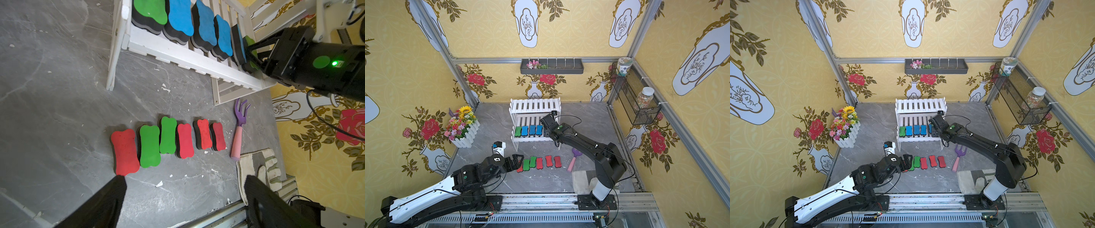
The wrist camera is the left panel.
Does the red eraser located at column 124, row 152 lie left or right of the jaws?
left
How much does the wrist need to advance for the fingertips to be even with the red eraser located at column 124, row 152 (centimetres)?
around 10.0 cm
